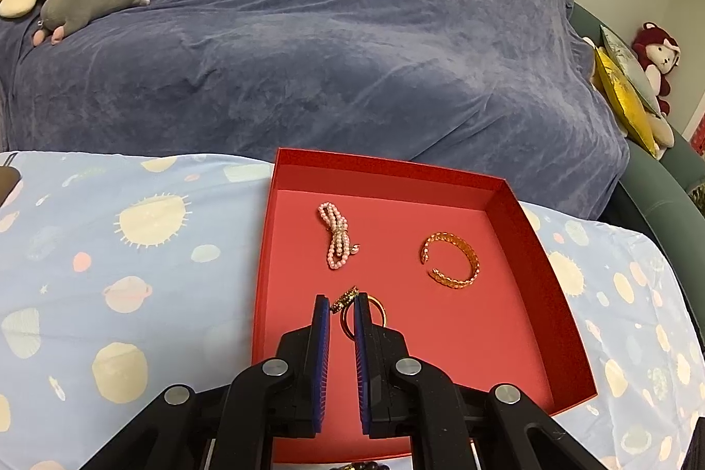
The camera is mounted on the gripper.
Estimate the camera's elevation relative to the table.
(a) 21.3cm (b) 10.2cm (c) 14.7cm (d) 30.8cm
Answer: a
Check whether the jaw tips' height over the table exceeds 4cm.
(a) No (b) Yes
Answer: b
